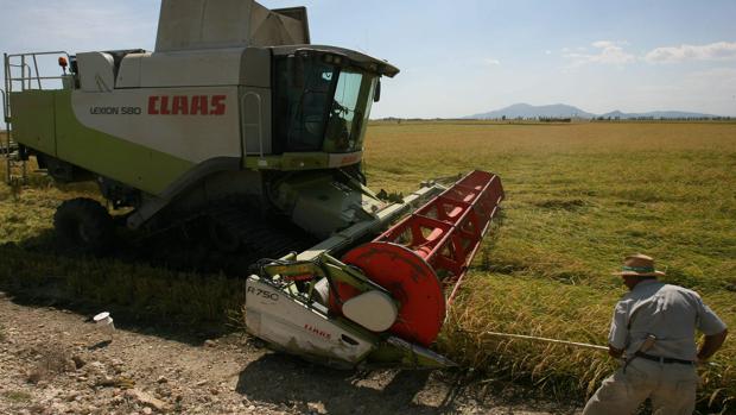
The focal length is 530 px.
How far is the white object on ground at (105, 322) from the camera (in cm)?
426.2
